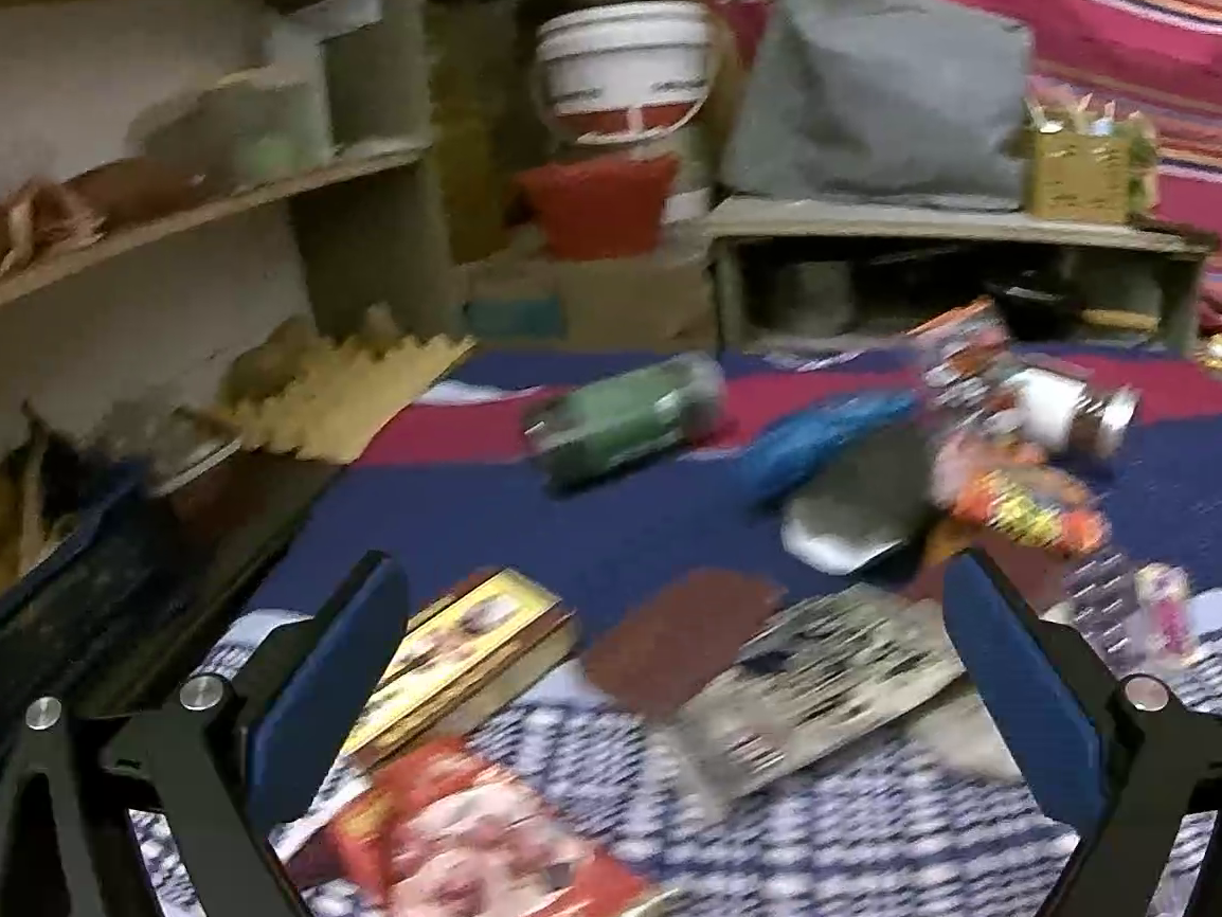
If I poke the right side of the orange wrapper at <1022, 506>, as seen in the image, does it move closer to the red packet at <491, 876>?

yes

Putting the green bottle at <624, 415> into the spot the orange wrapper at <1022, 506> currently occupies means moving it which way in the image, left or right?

right

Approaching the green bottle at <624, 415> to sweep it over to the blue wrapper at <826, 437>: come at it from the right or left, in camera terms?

left

